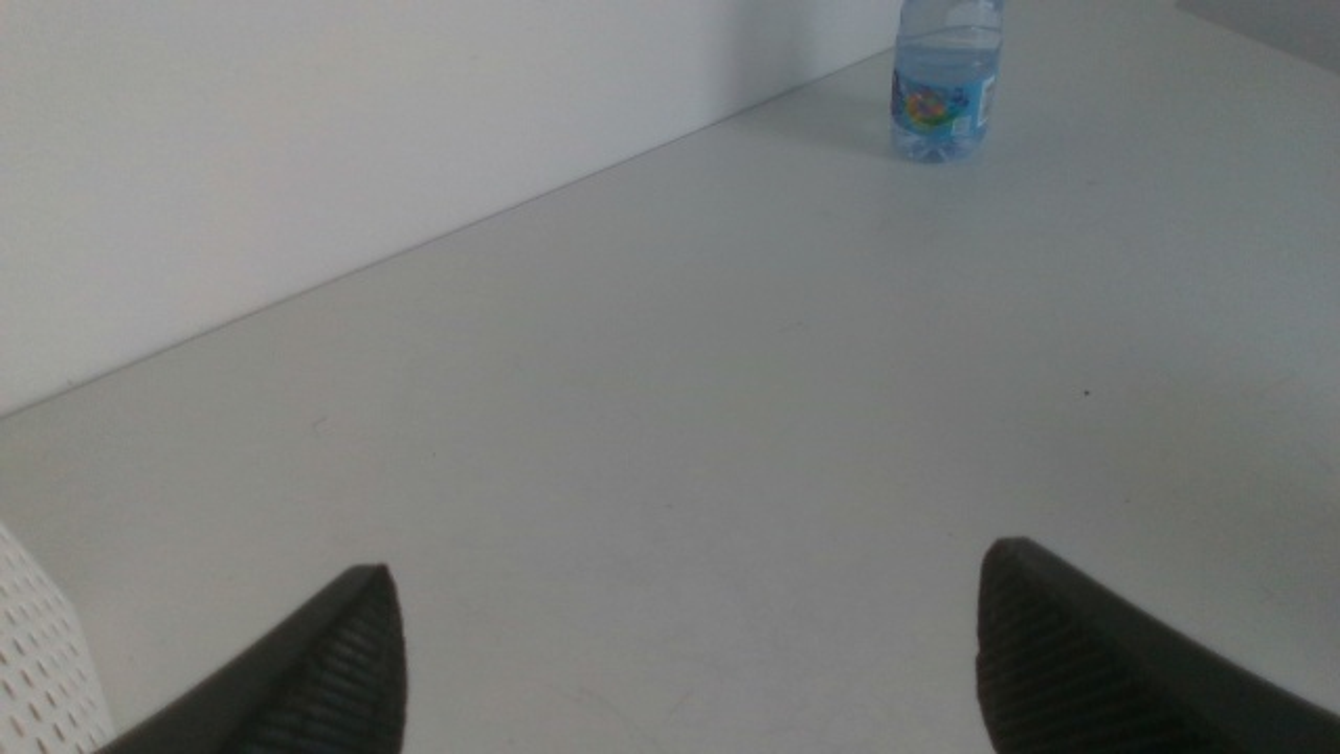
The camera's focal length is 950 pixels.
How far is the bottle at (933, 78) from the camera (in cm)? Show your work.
True size ≈ 6.3 cm
Edge pixels: (895, 75), (995, 84)
Size in the image = √((995 - 895)² + (84 - 75)²) = 100 px
Distance = focal length · true size / size in the image = 950 · 6.3 / 100 = 59.9 cm
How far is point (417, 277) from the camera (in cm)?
62.6
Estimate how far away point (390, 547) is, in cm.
47.5
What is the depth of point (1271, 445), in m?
0.456
